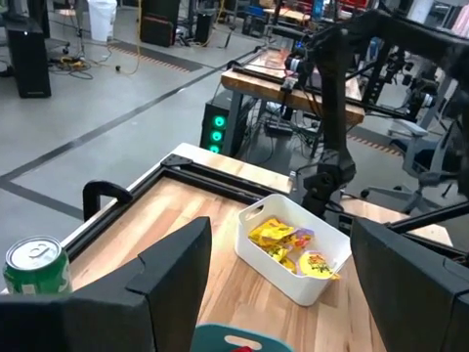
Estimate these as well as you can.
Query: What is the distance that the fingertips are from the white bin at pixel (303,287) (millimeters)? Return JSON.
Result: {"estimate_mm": 435}
